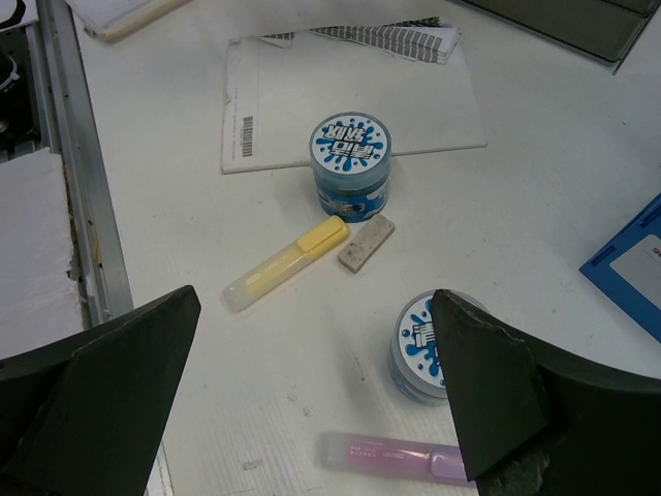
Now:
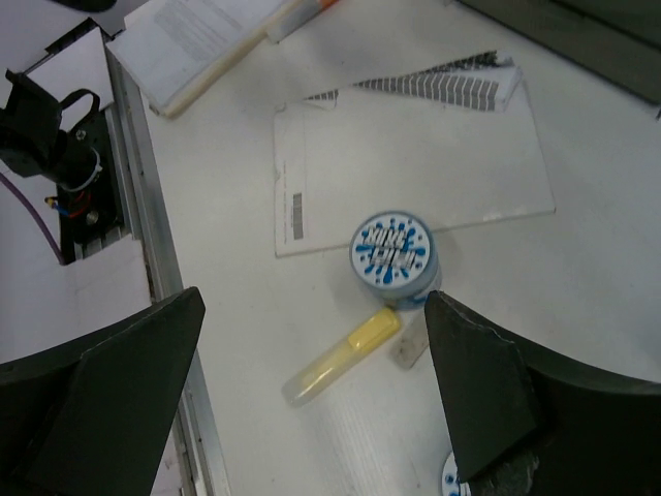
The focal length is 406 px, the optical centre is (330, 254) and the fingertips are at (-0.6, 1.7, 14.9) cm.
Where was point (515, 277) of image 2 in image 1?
[453, 196]
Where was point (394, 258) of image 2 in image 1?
[353, 150]
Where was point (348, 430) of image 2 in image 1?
[292, 330]
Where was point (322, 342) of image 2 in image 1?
[268, 248]
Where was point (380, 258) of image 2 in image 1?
[340, 150]
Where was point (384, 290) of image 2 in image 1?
[342, 178]
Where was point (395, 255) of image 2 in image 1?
[354, 148]
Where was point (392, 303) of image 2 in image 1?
[342, 213]
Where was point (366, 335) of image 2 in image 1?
[315, 238]
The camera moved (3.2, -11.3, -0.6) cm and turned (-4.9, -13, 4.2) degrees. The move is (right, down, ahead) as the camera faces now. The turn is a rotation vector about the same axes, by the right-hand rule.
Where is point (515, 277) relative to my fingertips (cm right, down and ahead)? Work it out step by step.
In image 1: (453, 196)
Lens distortion: small
Without the rotation = (453, 196) rotated by (4.9, 13, -4.2) degrees = (560, 138)
Parallax in y = 138 − 277 = -139 px
Pixels from centre = 138 − 254 = -116 px
Depth = (focal length × move down − pixels from centre × move ahead) ÷ parallax = (406 × (-11.3) − (-116) × (-0.6)) ÷ (-139) = (-4587.8 − 69.6) ÷ (-139) = -4657.4 ÷ (-139) = 33.5 cm
Right of the camera = (x − centre x) × depth ÷ focal length = (515 − 330) × 33.5 ÷ 406 = 15.3 cm
Down from the camera = (y − centre y) × depth ÷ focal length = (277 − 254) × 33.5 ÷ 406 = 1.9 cm
From the fingertips = (right, down, depth) − fingertips = (15.3, 1.9, 33.5) − (-0.6, 1.7, 14.9) = (15.9, 0.2, 18.6) cm
Would closing now pinch that exact spot? no
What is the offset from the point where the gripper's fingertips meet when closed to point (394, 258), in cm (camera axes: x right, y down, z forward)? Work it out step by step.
In image 1: (353, 150)
Lens distortion: small
Without the rotation = (353, 150) rotated by (4.9, 13, -4.2) degrees = (440, 102)
Parallax in y = 102 − 258 = -156 px
Pixels from centre = 102 − 254 = -152 px
Depth = (focal length × move down − pixels from centre × move ahead) ÷ parallax = (406 × (-11.3) − (-152) × (-0.6)) ÷ (-156) = (-4587.8 − 91.2) ÷ (-156) = -4679 ÷ (-156) = 30.0 cm
Right of the camera = (x − centre x) × depth ÷ focal length = (394 − 330) × 30.0 ÷ 406 = 4.7 cm
Down from the camera = (y − centre y) × depth ÷ focal length = (258 − 254) × 30.0 ÷ 406 = 0.3 cm
From the fingertips = (right, down, depth) − fingertips = (4.7, 0.3, 30.0) − (-0.6, 1.7, 14.9) = (5.3, -1.4, 15.1) cm
Would closing now pinch that exact spot? no
